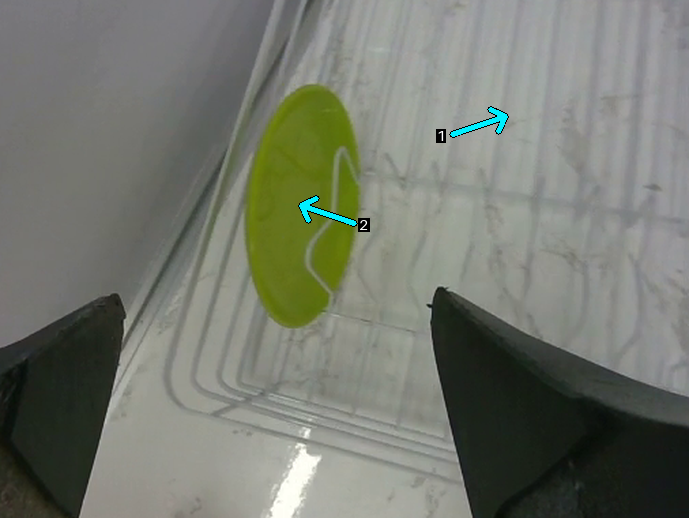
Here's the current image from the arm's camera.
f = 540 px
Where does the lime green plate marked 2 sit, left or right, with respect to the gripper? Right
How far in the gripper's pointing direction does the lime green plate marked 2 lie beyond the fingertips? Approx. 13.7 cm
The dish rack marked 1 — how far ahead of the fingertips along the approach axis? Approx. 25.8 cm
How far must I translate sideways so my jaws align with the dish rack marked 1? Right 17.7 cm
